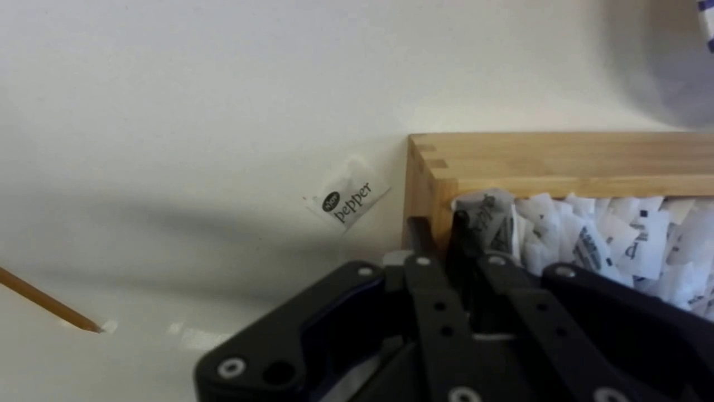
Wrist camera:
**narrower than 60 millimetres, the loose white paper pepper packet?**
yes

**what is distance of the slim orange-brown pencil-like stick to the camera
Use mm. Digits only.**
227

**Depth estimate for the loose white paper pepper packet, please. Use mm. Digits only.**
213

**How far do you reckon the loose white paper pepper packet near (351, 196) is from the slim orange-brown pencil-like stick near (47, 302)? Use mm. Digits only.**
179

